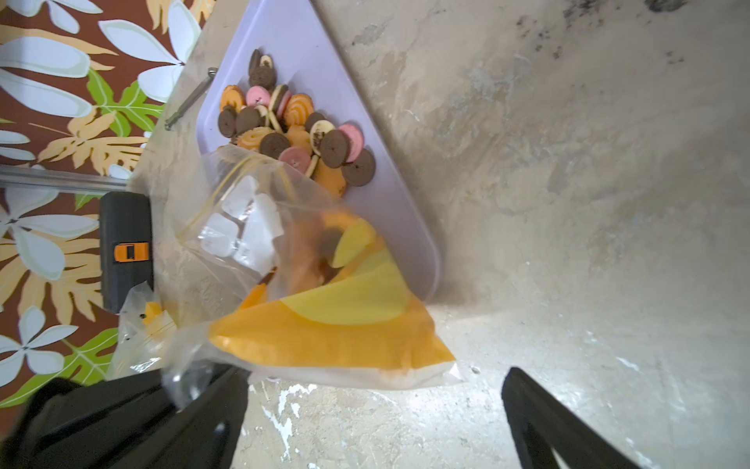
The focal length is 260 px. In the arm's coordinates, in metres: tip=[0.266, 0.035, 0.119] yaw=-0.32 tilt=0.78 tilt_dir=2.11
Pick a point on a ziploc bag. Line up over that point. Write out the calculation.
Ziploc bag: pixel (337, 311)
Where the gripper would land: (470, 314)
Gap right in the image ≈ -0.039 m
Gap up in the image ≈ 0.013 m
Image right, in the arm's axes = (cos(yaw), sin(yaw)) = (cos(-0.32), sin(-0.32)) = (0.949, -0.315)
Image up, in the arm's axes = (-sin(yaw), cos(yaw)) = (0.315, 0.949)
Move = gap right × image right + gap up × image up = -0.039 × (0.949, -0.315) + 0.013 × (0.315, 0.949) = (-0.033, 0.025) m
Target = tip + move = (0.266, 0.035) + (-0.033, 0.025) = (0.233, 0.060) m
Distance to move = √((-0.033)² + 0.025²) = 0.041 m
Lined up to begin with (within 0.02 m)? 0.041 ≥ 0.02, so no
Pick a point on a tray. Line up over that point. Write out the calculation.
Tray: pixel (282, 28)
Where the gripper would land: (470, 314)
Gap right in the image ≈ -0.204 m
Gap up in the image ≈ 0.269 m
Image right, in the arm's axes = (cos(yaw), sin(yaw)) = (cos(-0.32), sin(-0.32)) = (0.949, -0.315)
Image up, in the arm's axes = (-sin(yaw), cos(yaw)) = (0.315, 0.949)
Move = gap right × image right + gap up × image up = -0.204 × (0.949, -0.315) + 0.269 × (0.315, 0.949) = (-0.109, 0.320) m
Target = tip + move = (0.266, 0.035) + (-0.109, 0.320) = (0.157, 0.355) m
Distance to move = √((-0.109)² + 0.320²) = 0.338 m
Lined up to begin with (within 0.02 m)? 0.338 ≥ 0.02, so no
